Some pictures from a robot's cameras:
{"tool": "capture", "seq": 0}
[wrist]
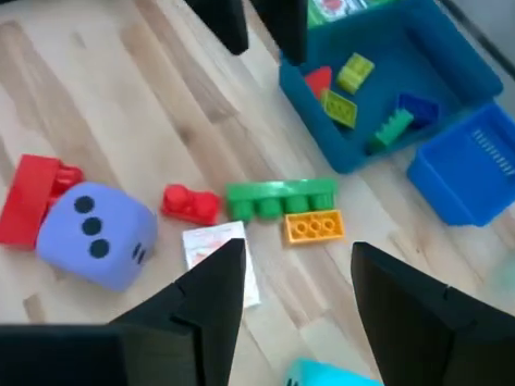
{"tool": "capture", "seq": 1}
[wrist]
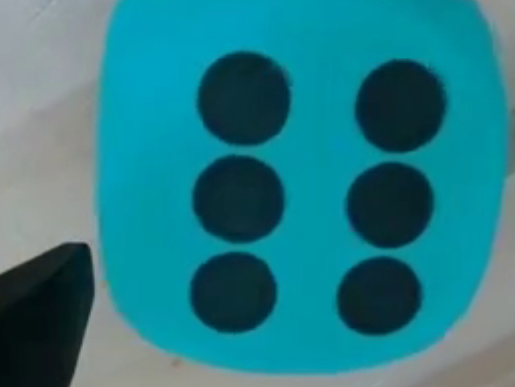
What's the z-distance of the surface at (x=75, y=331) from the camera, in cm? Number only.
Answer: 10.2
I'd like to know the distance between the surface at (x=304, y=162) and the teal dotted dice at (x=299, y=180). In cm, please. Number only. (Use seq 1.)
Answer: 0.4
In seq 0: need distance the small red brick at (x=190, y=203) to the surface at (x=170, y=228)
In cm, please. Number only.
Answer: 4.3
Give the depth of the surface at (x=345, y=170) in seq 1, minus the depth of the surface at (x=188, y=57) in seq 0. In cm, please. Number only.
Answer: -36.0
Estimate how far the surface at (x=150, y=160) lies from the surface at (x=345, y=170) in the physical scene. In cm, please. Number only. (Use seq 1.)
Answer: 3.6
